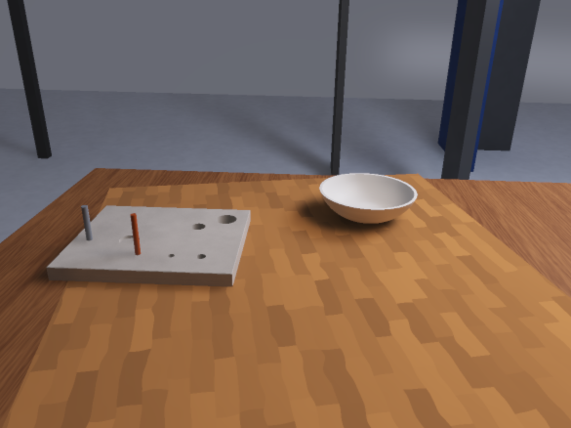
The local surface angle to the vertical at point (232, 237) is 90°.
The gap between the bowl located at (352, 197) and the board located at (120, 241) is 82 mm.
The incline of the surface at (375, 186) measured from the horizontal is 55°.
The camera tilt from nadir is 65°.
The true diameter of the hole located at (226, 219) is 22 mm.
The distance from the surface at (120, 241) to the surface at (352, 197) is 273 mm.
